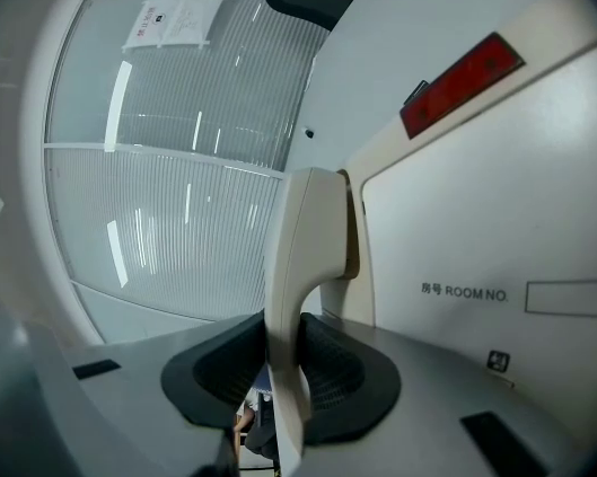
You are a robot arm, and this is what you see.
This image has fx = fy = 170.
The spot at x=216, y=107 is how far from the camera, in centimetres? approx. 56.0 cm
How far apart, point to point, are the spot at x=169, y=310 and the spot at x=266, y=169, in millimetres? approx. 1155 mm
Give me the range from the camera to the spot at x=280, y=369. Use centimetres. approx. 8.9 cm
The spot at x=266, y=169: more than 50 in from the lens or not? no
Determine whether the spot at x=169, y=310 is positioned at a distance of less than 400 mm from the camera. no
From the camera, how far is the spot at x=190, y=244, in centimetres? approx. 79.6 cm
